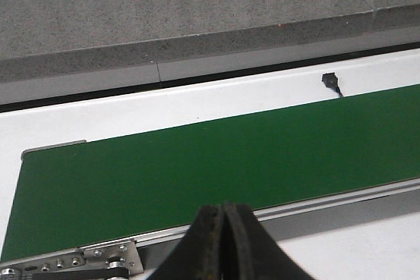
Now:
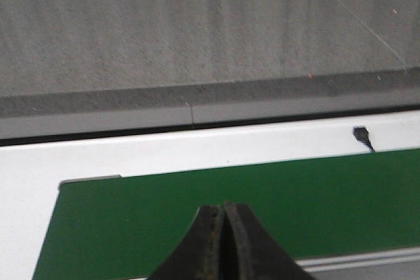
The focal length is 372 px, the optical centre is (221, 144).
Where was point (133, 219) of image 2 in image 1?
[103, 183]
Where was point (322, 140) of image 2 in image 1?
[293, 90]
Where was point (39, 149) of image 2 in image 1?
[0, 119]
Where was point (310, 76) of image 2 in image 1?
[278, 24]
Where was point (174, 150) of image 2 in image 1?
[143, 111]
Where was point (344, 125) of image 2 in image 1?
[313, 72]
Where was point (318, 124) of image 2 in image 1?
[289, 75]
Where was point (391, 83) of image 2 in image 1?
[360, 27]
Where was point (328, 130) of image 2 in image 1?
[299, 80]
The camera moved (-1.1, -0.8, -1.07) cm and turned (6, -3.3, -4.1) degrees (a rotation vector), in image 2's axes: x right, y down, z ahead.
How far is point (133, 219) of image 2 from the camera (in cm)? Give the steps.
Match in image 1: (103, 183)
Lens distortion: small
Without the rotation = (103, 183) rotated by (-6, 3.3, 4.1) degrees = (121, 214)
Disparity in x = 121 - 133 = -12 px
Pixels from centre = 121 - 221 = -100 px
Depth = (focal length * move right - pixels from centre * move ahead) / disparity = (372 * (-1.1) - (-100) * (-1.07)) / (-12) = (-409.2 - 107) / (-12) = -516.2 / (-12) = 43.0 cm
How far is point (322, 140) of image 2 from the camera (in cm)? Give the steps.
Match in image 1: (293, 90)
Lens distortion: small
Without the rotation = (293, 90) rotated by (-6, 3.3, 4.1) degrees = (317, 135)
Disparity in x = 317 - 322 = -5 px, too small to triangulate
Depth by eye ~ 63.9 cm
